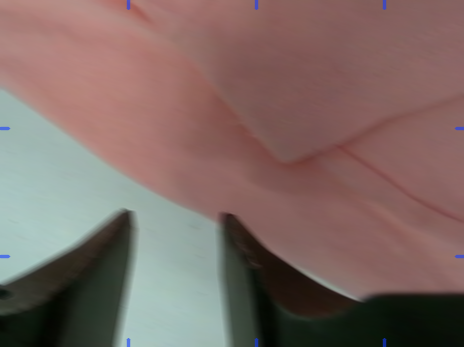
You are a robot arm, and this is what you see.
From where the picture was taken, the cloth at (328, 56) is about 5.5 in away.
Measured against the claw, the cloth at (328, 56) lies right.
